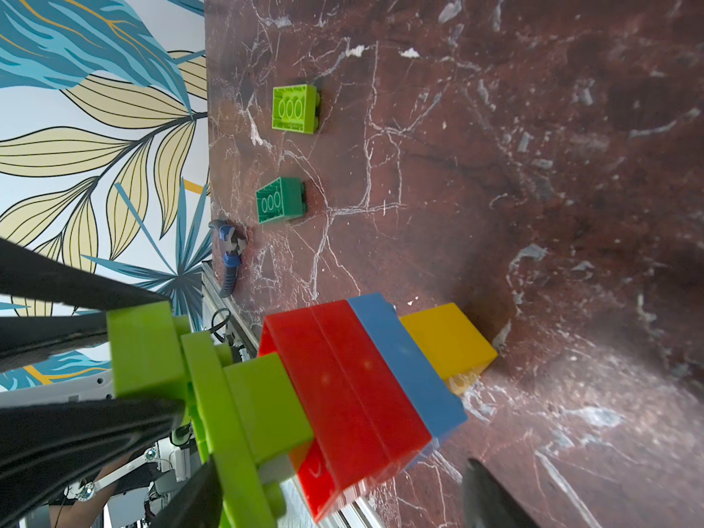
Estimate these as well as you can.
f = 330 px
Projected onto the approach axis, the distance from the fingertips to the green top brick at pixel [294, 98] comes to 25.1 centimetres.
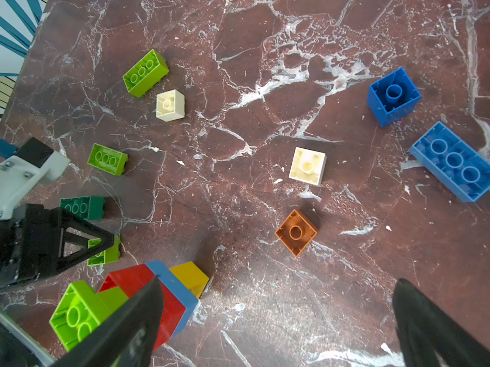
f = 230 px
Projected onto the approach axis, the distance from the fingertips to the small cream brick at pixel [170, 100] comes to 25.5 centimetres.
